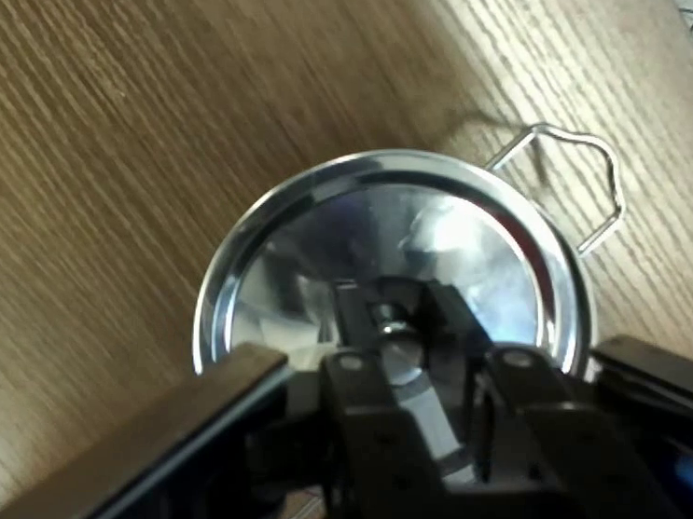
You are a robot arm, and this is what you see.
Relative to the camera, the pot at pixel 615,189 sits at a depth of 0.216 m.
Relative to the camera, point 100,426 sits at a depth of 0.220 m.
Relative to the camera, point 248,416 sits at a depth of 0.112 m.
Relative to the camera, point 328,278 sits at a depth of 0.181 m.
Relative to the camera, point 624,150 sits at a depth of 0.215 m.
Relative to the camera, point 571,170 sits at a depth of 0.214 m.
